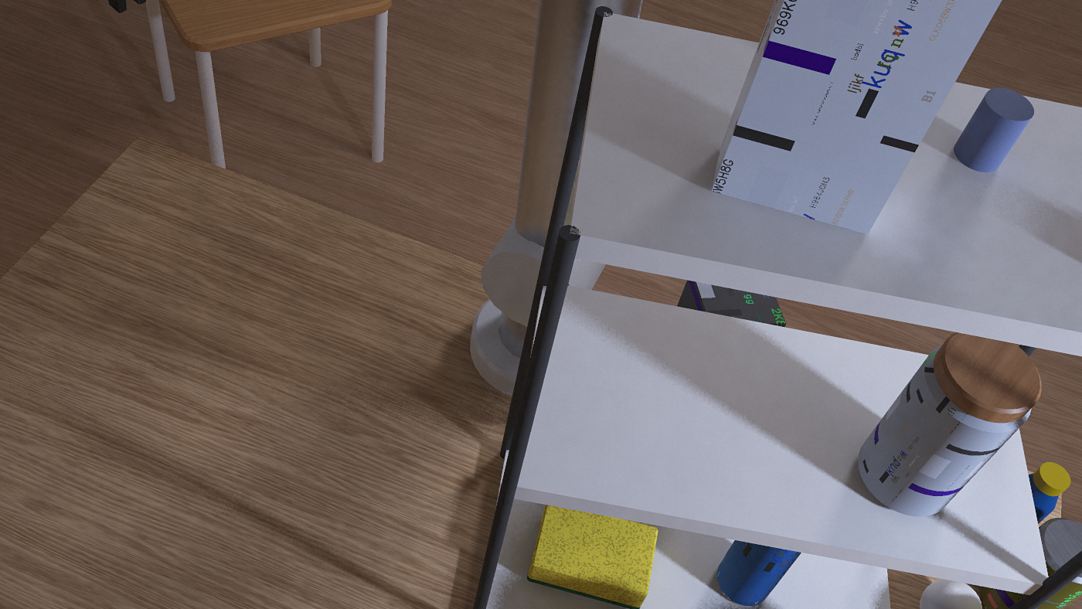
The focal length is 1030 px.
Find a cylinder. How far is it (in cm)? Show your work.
Position in the image: (993, 130)
Edge pixels: (972, 116), (1013, 143)
Size in pixels = sqrt((1013 - 972)^2 + (143 - 116)^2) = 49 px
Physical size: about 2.7 cm
Depth = focal length * physical size / size in pixels = 1030 * 2.7 / 49 = 56.8 cm
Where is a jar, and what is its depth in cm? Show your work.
Position in the image: (948, 423)
Edge pixels: (907, 384), (988, 460)
Size in pixels = sqrt((988 - 907)^2 + (460 - 384)^2) = 111 px
Physical size: about 7.1 cm
Depth = focal length * physical size / size in pixels = 1030 * 7.1 / 111 = 65.9 cm
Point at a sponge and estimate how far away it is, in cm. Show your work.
Position in the image: (593, 556)
Edge pixels: (535, 541), (651, 569)
Size in pixels = sqrt((651 - 535)^2 + (569 - 541)^2) = 119 px
Physical size: about 10.9 cm
Depth = focal length * physical size / size in pixels = 1030 * 10.9 / 119 = 94.3 cm
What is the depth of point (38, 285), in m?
1.110
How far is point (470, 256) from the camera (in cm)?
234.8
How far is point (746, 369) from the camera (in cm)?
81.7
